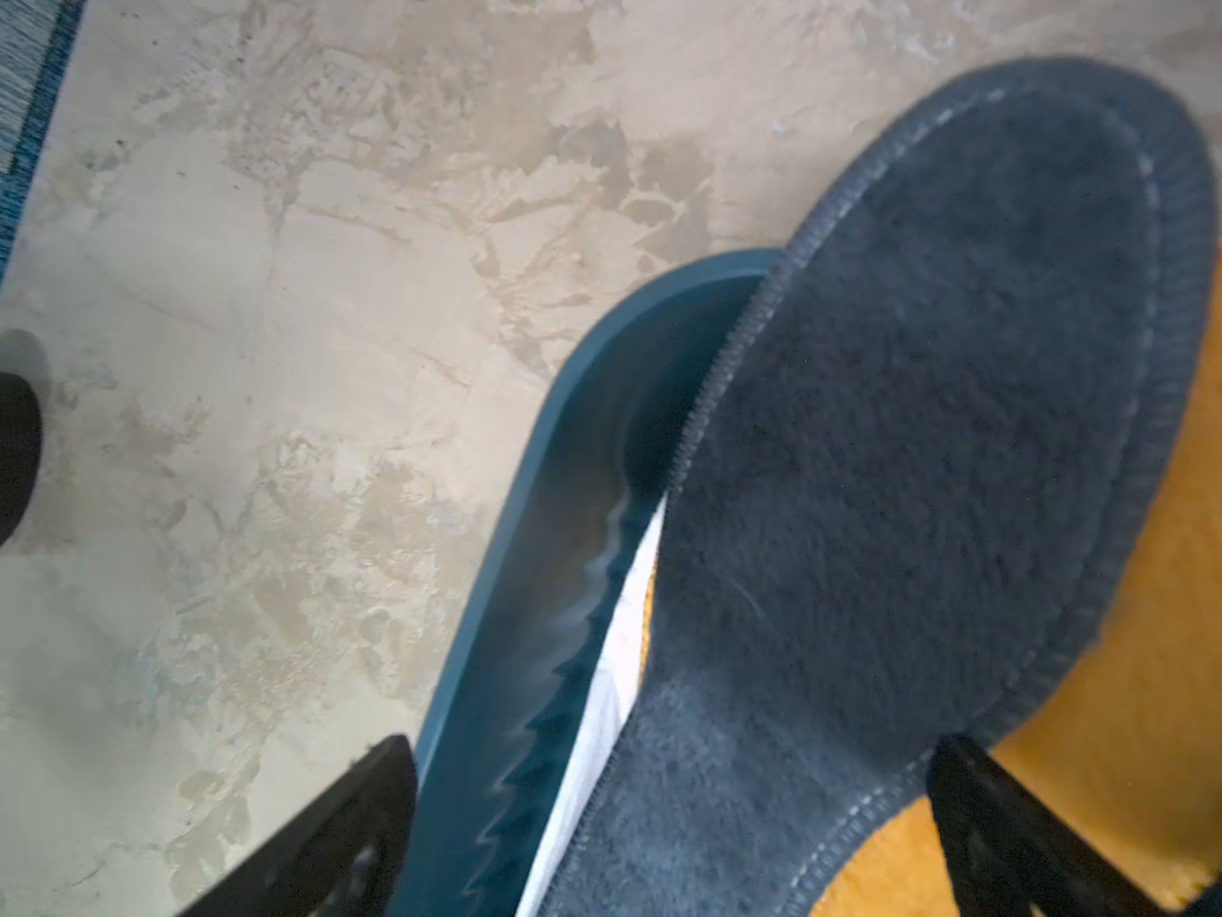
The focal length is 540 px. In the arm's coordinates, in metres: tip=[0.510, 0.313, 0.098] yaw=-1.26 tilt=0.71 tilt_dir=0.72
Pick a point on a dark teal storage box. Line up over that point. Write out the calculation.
Dark teal storage box: pixel (538, 603)
Spot straight below the gripper: (715, 734)
Error right in the image ≈ -0.050 m
Error up in the image ≈ 0.025 m
Image right, in the arm's axes = (cos(yaw), sin(yaw)) = (cos(-1.26), sin(-1.26)) = (0.306, -0.952)
Image up, in the arm's axes = (-sin(yaw), cos(yaw)) = (0.952, 0.306)
Move = error right × image right + error up × image up = -0.050 × (0.306, -0.952) + 0.025 × (0.952, 0.306) = (0.009, 0.055) m
Goal = tip + move = (0.510, 0.313) + (0.009, 0.055) = (0.519, 0.368) m
Distance to move = √(0.009² + 0.055²) = 0.056 m
Lined up to begin with (within 0.02 m)? 0.056 ≥ 0.02, so no
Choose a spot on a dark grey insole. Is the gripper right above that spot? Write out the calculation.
Dark grey insole: pixel (929, 441)
Spot straight below the gripper: (715, 734)
Error right in the image ≈ 0.045 m
Error up in the image ≈ 0.055 m
Image right, in the arm's axes = (cos(yaw), sin(yaw)) = (cos(-1.26), sin(-1.26)) = (0.306, -0.952)
Image up, in the arm's axes = (-sin(yaw), cos(yaw)) = (0.952, 0.306)
Move = error right × image right + error up × image up = 0.045 × (0.306, -0.952) + 0.055 × (0.952, 0.306) = (0.066, -0.026) m
Goal = tip + move = (0.510, 0.313) + (0.066, -0.026) = (0.576, 0.287) m
Distance to move = √(0.066² + (-0.026)²) = 0.071 m
Lined up (within 0.02 m)? 0.071 ≥ 0.02, so no
